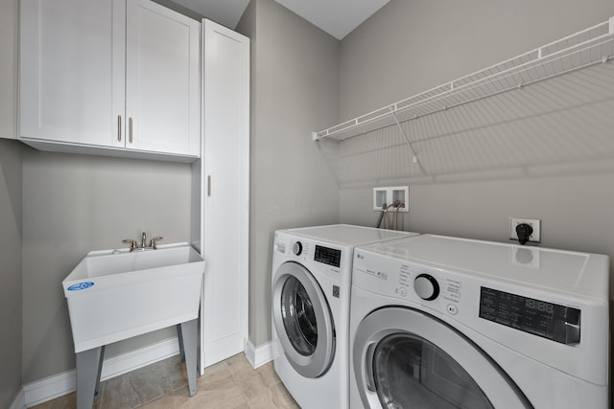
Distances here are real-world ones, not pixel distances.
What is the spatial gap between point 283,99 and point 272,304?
1.52 metres

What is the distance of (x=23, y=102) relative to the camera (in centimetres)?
110

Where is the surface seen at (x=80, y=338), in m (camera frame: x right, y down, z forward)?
(-1.07, 0.64, 1.08)

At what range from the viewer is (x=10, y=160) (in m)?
1.19

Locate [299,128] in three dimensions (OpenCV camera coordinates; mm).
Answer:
(-60, -632, 1905)

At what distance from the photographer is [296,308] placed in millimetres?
1396

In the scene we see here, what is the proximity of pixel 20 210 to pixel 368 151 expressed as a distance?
2.26 m

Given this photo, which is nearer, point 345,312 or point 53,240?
point 345,312

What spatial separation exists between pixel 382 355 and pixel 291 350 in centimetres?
62

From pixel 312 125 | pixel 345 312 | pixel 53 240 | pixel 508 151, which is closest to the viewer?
pixel 345 312

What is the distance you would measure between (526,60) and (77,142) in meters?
2.31

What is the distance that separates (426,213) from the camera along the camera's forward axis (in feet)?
4.95

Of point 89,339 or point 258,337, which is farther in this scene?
point 258,337

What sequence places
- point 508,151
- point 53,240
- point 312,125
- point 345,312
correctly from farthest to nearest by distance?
1. point 312,125
2. point 53,240
3. point 508,151
4. point 345,312

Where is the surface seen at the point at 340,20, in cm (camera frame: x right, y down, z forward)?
(28, -155, 192)

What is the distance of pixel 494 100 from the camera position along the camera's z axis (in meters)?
1.21

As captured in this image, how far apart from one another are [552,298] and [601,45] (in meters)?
1.10

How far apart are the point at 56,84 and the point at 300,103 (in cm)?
146

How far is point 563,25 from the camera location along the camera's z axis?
1003mm

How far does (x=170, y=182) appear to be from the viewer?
1.76 metres

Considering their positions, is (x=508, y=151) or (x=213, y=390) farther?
(x=213, y=390)

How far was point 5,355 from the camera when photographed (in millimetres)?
1119

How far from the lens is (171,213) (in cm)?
176
